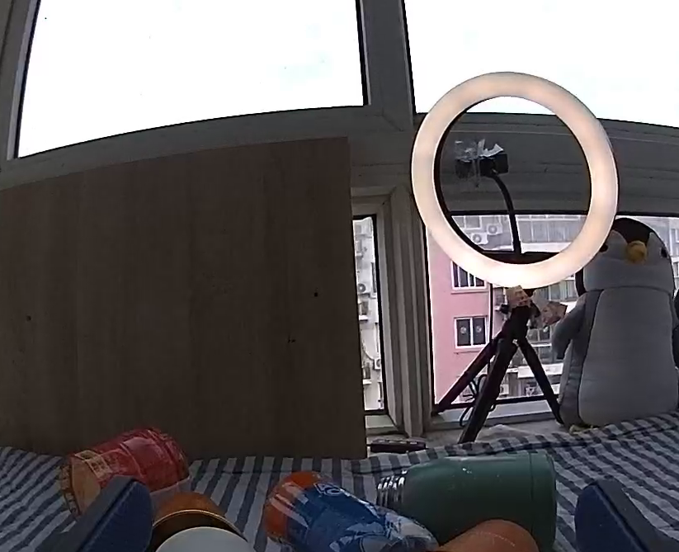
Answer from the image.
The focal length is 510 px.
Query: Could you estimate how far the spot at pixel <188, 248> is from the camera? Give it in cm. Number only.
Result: 63.5
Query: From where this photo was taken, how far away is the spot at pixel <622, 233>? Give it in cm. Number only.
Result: 62.7
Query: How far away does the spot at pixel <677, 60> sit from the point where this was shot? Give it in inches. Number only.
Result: 28.7
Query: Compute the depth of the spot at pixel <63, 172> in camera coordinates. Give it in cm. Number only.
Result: 69.5
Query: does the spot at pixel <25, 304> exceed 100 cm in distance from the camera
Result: nope
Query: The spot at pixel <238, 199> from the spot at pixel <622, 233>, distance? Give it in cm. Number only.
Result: 52.0
